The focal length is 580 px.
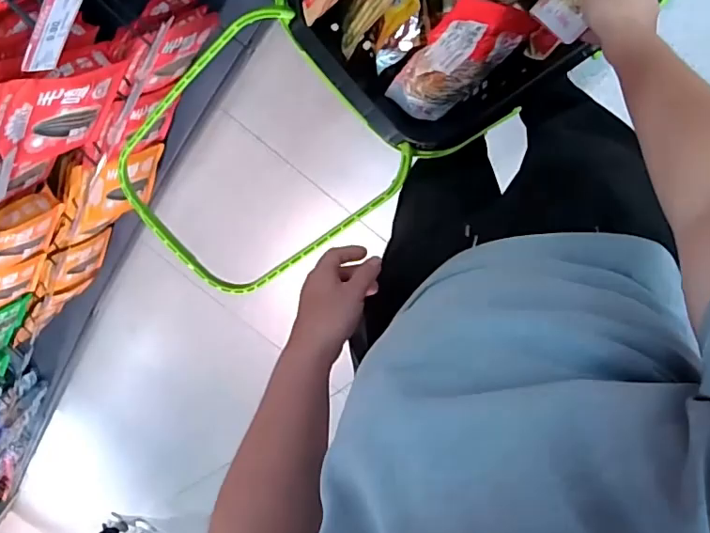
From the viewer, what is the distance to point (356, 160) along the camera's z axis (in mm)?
1316

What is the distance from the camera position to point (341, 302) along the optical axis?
1.836 feet

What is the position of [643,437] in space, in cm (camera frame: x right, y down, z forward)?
(12.5, 7.8, 22.3)

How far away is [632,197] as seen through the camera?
0.534 metres

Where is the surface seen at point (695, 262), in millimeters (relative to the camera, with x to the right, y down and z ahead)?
(211, 2, 315)

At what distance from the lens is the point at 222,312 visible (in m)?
1.884

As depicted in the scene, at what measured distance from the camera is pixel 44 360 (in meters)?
2.102

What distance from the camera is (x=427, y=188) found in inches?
36.89

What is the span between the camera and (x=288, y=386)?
504 mm

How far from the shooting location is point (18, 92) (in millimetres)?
662

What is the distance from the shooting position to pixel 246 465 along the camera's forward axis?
45.8 centimetres
